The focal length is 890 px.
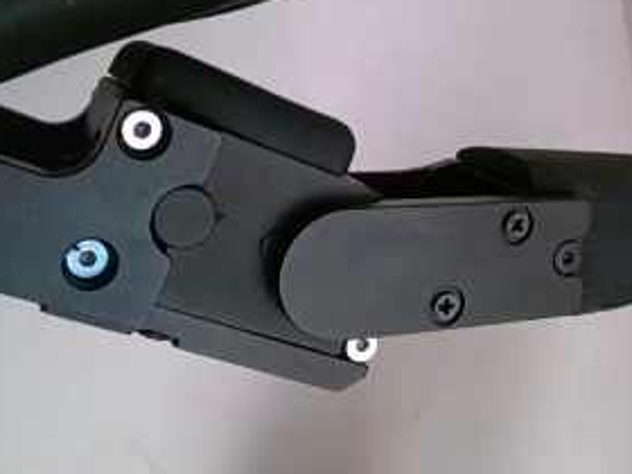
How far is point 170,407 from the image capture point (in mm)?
223

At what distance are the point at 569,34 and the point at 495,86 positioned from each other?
94 mm

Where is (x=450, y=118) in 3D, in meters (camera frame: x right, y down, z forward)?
(0.054, -0.047, 0.347)

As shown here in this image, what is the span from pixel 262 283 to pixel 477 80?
29.5 cm

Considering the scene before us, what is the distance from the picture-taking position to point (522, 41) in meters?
0.395

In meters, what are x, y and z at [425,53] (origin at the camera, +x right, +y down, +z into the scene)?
(0.041, -0.069, 0.326)

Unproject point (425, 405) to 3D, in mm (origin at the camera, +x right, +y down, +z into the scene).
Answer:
(41, 62, 339)

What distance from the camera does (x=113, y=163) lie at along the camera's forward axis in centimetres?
7.7

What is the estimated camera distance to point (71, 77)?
7.55 inches

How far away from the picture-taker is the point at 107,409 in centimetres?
20.5

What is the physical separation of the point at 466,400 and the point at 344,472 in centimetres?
9.5

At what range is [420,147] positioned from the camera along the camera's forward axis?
32.8 centimetres

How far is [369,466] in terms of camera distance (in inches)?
12.00

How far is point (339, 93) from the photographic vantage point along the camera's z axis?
0.280m

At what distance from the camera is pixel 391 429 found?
31.7 cm

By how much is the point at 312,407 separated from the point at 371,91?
104 millimetres
